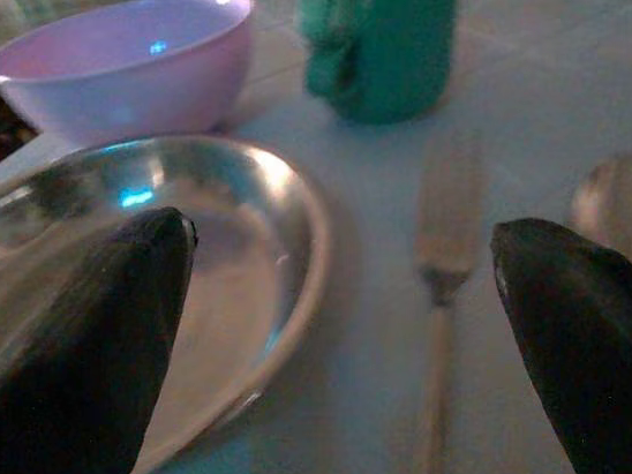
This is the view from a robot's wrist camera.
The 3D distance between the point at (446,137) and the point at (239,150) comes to 11.3 cm.
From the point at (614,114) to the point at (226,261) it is 20.8 cm.
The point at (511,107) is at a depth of 25.7 cm.
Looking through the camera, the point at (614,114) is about 23.8 cm away.
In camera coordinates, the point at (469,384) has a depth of 13.4 cm.
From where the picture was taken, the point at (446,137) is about 23.9 cm away.
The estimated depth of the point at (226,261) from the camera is 18.0 cm.
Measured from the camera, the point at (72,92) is 19.5 cm away.
